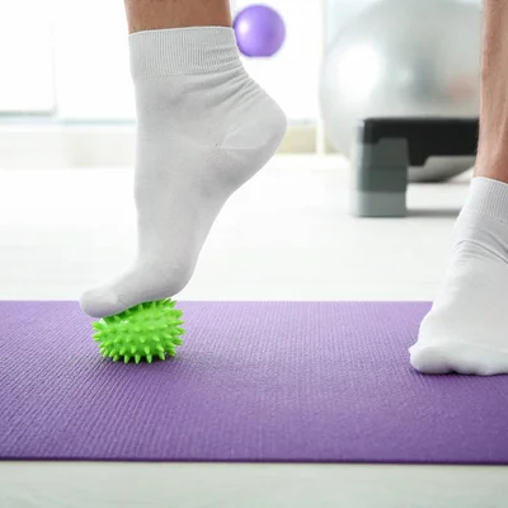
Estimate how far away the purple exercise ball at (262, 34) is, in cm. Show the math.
Edge pixels: (259, 3), (259, 57)
Actual span ≈ 25.8 cm
Span in pixels = 57 - 3 = 54 px
Focal length ≈ 900 px
Distance = focal length × actual span / span in pixels = 900 × 25.8 / 54 = 430.0 cm
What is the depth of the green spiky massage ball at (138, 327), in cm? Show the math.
Edge pixels: (93, 340), (183, 322)
Actual span ≈ 10.0 cm
Span in pixels = √((183 - 93)² + (340 - 322)²) = 92 px
Distance = focal length × actual span / span in pixels = 900 × 10.0 / 92 = 97.8 cm
